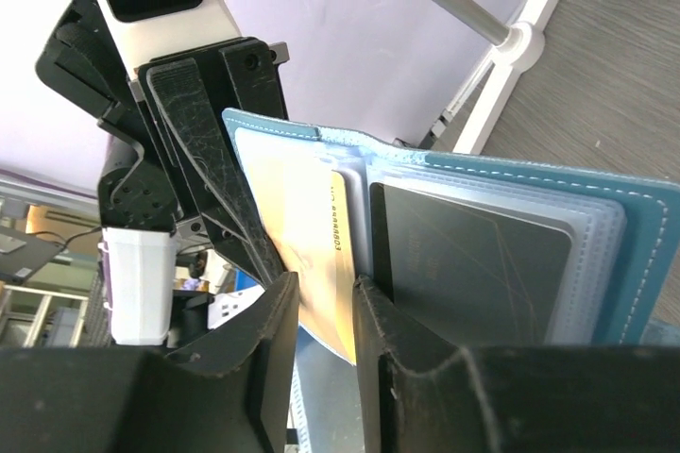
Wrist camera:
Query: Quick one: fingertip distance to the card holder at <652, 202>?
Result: 10.0cm
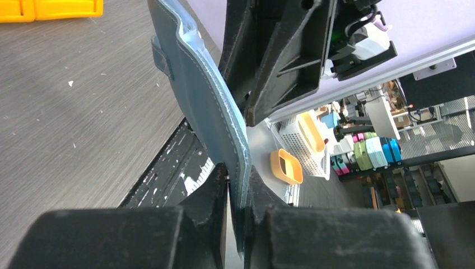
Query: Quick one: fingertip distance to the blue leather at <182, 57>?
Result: 6.8cm
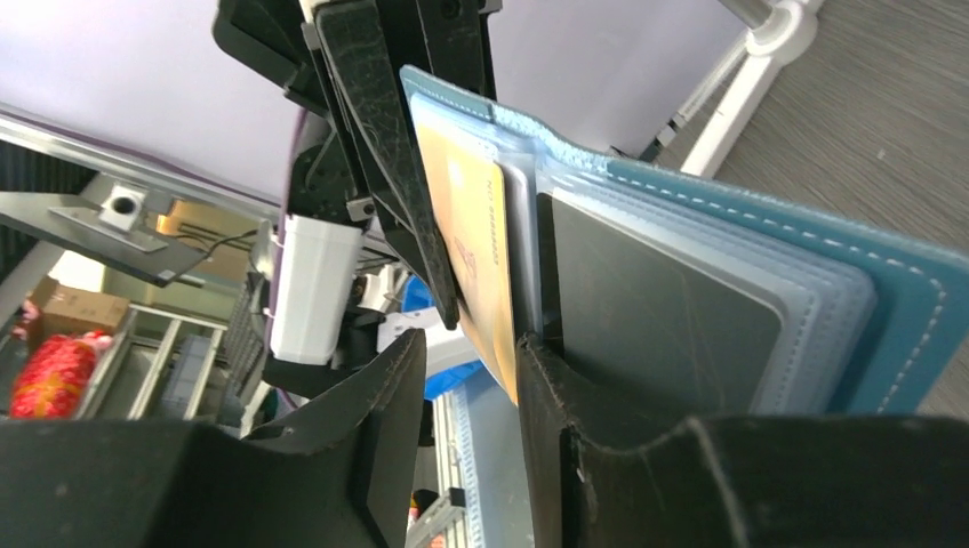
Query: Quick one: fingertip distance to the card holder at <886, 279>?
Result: 10.6cm
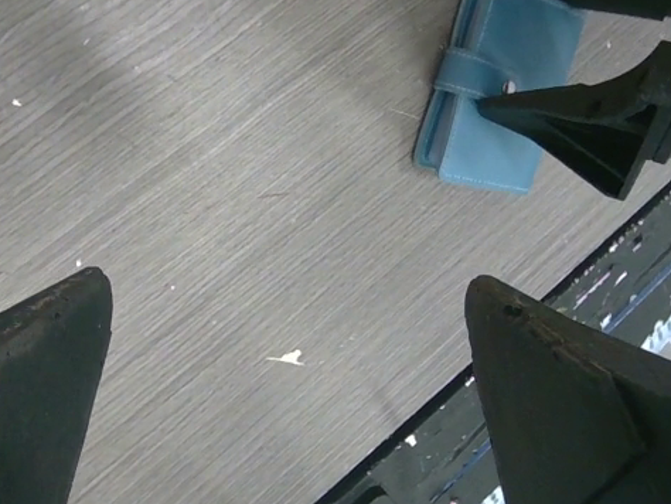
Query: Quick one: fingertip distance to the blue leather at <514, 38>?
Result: 22.4cm
